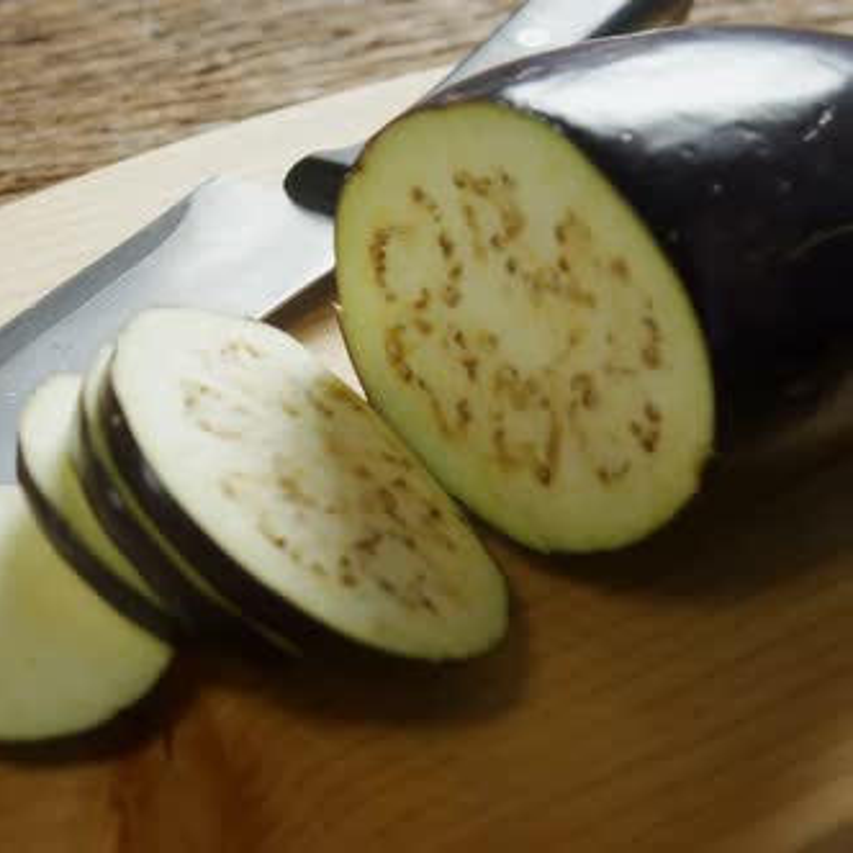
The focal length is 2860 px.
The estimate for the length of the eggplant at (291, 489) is three inches.
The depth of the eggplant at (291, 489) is nineteen inches.
